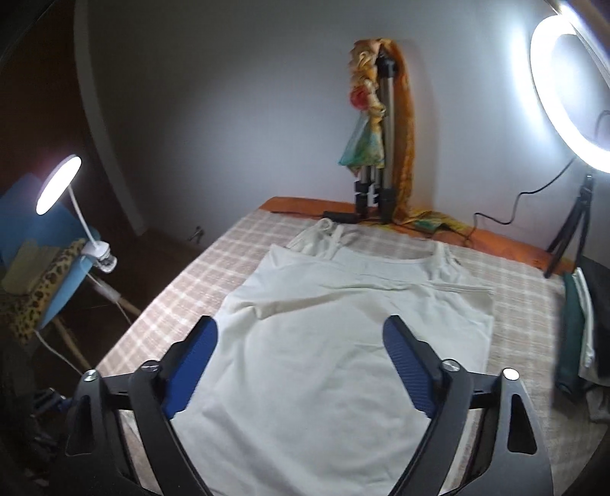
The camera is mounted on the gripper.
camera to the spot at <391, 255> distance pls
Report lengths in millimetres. Roughly 349 millimetres.
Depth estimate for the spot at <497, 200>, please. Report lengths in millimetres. Roughly 307 millimetres.
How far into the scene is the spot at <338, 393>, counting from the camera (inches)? Roughly 8.0 inches.
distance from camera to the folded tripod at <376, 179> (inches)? Roughly 14.9 inches.
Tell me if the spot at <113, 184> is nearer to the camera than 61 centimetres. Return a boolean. False
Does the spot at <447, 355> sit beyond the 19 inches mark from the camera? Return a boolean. False
